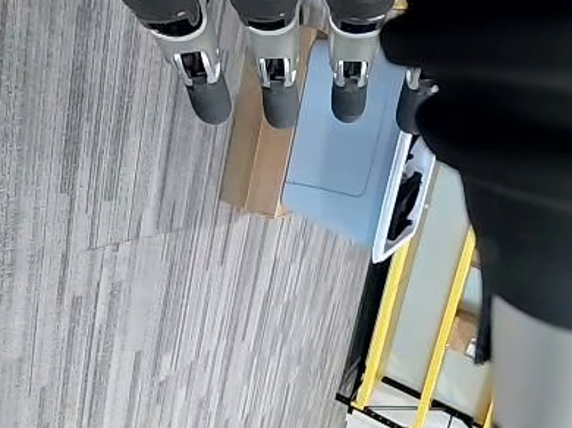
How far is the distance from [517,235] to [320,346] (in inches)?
75.78

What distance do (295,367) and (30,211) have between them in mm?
1271

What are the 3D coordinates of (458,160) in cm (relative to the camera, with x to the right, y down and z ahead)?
(2.5, -0.8, 6.4)

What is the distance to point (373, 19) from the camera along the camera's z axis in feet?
0.43

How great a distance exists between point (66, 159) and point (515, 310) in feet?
2.31

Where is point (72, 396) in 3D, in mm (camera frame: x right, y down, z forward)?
(-371, 319, 822)

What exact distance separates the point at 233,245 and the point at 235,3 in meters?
1.00

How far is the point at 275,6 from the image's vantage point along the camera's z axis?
12.5 centimetres

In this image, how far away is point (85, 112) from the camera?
671 mm

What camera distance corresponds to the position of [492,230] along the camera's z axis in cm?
6.6

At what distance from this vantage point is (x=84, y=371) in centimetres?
82.9

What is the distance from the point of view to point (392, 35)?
0.07 metres

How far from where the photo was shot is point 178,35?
0.433ft

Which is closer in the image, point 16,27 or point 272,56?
point 272,56

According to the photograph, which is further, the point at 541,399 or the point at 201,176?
the point at 201,176

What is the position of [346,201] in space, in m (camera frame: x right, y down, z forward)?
(0.115, -0.023, 0.857)

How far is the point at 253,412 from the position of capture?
4.909 feet

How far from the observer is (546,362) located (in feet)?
0.21

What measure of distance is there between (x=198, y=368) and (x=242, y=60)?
0.73m

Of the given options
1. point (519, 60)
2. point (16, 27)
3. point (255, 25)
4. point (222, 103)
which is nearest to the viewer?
point (519, 60)

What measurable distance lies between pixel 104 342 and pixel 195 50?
819 millimetres

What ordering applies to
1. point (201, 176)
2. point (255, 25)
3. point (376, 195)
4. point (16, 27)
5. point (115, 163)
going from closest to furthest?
point (255, 25) → point (16, 27) → point (115, 163) → point (376, 195) → point (201, 176)

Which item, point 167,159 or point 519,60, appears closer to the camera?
point 519,60
